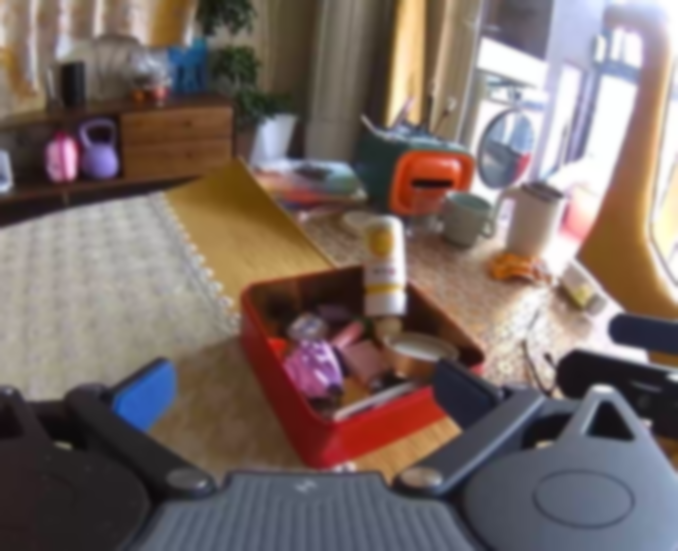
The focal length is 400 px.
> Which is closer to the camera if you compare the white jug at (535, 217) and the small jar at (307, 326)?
The small jar
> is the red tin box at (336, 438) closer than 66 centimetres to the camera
Yep
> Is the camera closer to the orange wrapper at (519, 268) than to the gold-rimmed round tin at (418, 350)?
Nope
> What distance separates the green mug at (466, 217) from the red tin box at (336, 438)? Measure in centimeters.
47.8 centimetres
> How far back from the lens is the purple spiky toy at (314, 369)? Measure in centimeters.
32.0 centimetres
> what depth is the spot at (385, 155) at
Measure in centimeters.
66.2 centimetres
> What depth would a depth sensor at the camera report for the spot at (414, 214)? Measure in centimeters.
66.0 centimetres
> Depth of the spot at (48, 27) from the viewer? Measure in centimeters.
111.9 centimetres
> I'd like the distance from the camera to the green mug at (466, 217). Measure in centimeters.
64.0 centimetres
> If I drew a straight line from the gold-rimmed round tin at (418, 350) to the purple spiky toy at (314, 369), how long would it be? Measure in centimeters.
10.5 centimetres
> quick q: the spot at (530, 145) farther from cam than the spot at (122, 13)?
Yep
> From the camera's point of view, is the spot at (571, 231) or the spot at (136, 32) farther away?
The spot at (571, 231)
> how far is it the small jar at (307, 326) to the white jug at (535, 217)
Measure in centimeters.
43.9 centimetres
